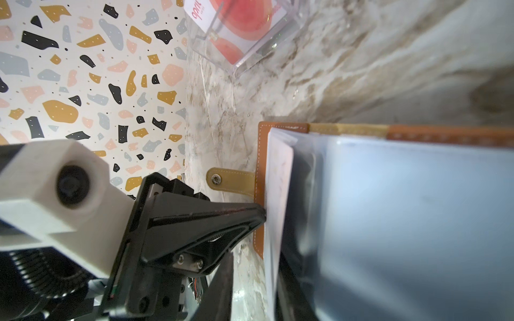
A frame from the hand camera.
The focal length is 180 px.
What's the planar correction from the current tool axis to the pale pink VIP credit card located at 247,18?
The gripper should go 2 mm to the left and 112 mm up.
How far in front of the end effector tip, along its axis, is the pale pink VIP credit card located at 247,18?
84 mm from the fingertips.
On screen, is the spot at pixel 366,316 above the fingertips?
No.
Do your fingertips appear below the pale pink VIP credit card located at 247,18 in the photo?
Yes.
